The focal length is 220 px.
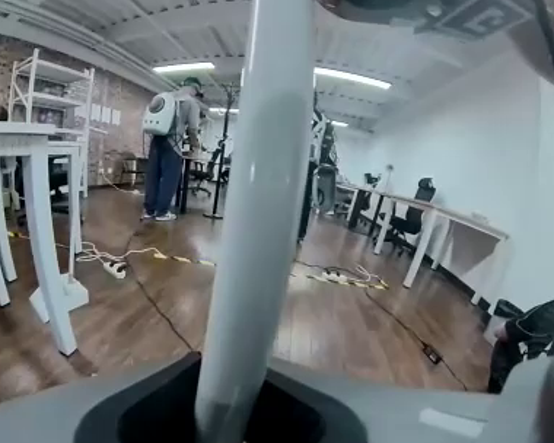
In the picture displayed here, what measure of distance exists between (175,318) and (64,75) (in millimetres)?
3659

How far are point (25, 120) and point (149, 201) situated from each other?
2303mm

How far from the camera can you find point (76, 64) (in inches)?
90.73

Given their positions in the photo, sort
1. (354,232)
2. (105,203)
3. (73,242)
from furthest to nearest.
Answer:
(354,232) > (105,203) > (73,242)

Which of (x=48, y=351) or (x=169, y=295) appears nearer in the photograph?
(x=48, y=351)

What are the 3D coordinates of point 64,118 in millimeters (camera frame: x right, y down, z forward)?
(-3211, -1831, 2335)

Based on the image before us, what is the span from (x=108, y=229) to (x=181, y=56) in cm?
430.0

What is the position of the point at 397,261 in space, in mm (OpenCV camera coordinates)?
(1508, 459, 2709)

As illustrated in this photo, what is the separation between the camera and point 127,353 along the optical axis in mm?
589

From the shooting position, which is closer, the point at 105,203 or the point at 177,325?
the point at 177,325

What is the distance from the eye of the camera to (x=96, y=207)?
2224mm

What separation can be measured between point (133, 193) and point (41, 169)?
3.795m

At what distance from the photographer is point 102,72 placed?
115.76 inches

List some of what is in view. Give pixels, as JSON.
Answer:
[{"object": "grey pole", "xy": [252, 172]}]

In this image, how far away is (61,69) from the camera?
170.1 cm

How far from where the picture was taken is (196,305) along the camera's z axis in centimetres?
100.4

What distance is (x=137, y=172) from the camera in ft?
13.914

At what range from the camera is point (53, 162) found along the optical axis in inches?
48.56
